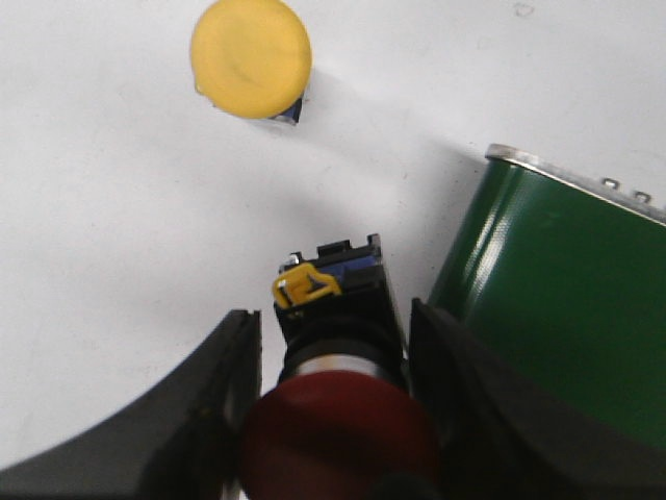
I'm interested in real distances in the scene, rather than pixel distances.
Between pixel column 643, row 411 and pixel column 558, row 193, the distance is 3.6 inches.
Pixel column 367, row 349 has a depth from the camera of 4.6 inches.
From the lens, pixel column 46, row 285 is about 9.5 inches away.
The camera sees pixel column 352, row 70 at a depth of 9.5 inches.
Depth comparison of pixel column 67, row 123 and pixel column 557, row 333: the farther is pixel column 67, row 123.
